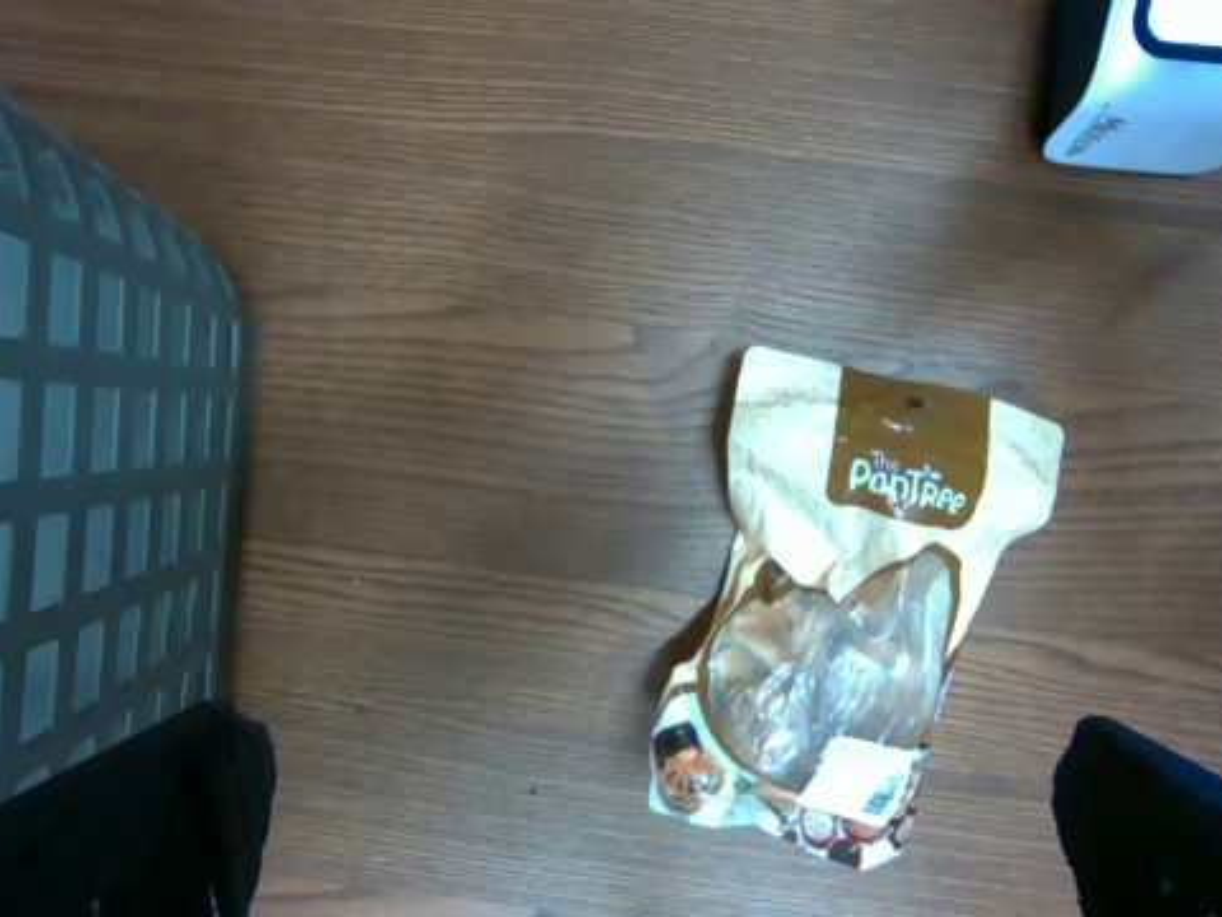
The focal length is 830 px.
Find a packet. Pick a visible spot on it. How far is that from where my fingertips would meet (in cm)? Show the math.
Where the fingertips would meet: at (643, 753), depth ≈ 9.5 cm
Packet: at (889, 472), depth ≈ 34.8 cm
Forward = object depth − fingertip depth = 34.8 − 9.5 = 25.3 cm
Right of the fingertips ≈ 10.1 cm
Down from the fingertips ≈ -2.9 cm
Straight-line distance = √(forward² + right² + down²) = √(25.3² + 10.1² + (-2.9)²) = 27.4 cm
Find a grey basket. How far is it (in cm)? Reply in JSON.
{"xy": [47, 340], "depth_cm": 21.9}
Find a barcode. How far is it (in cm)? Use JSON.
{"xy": [879, 803], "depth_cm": 37.2}
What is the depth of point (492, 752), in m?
0.40
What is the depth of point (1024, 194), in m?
0.39
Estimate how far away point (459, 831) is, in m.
0.40
